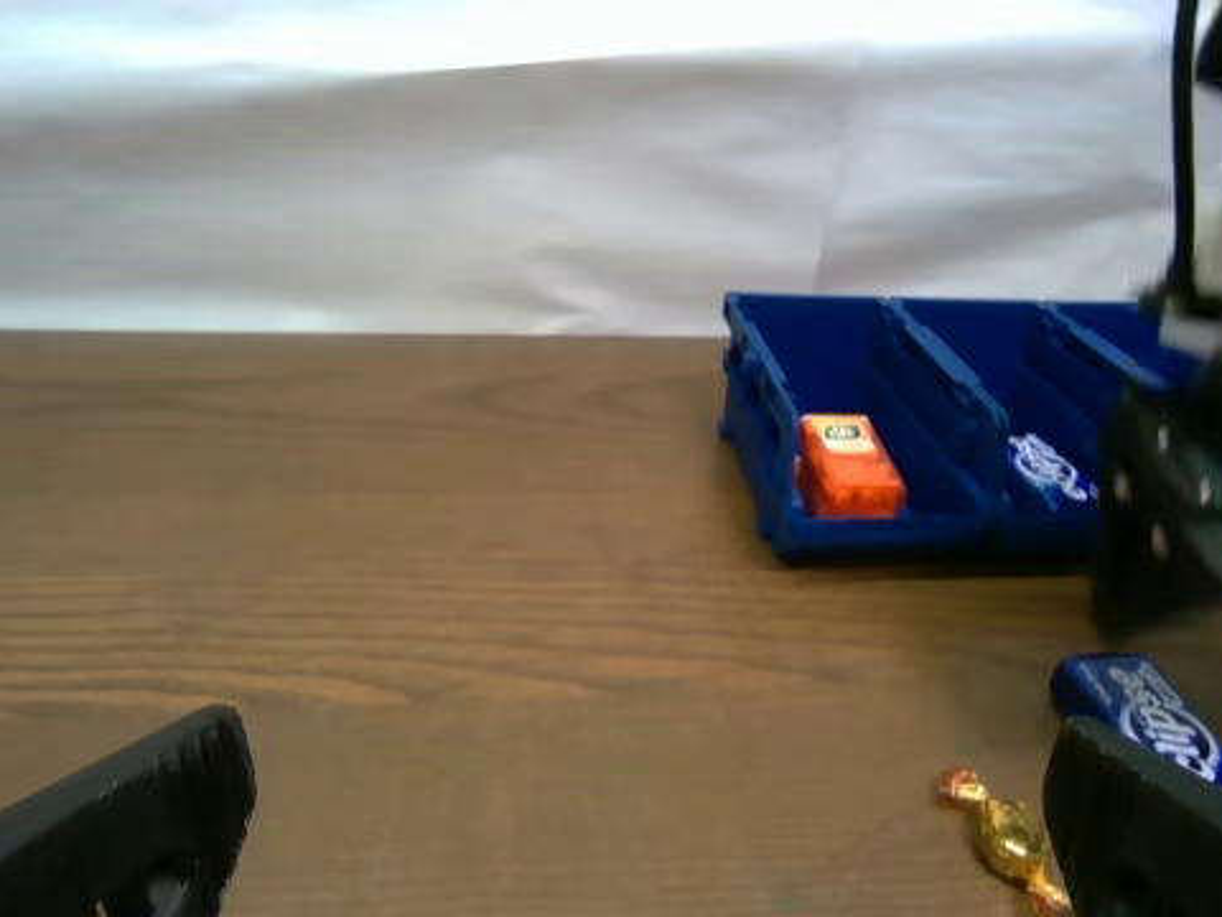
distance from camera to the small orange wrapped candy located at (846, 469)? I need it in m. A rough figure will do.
0.39
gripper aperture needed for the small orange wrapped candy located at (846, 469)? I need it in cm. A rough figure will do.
5
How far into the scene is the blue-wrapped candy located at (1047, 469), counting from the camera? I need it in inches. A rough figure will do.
17
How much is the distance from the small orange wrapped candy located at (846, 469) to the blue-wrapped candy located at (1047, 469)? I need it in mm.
125
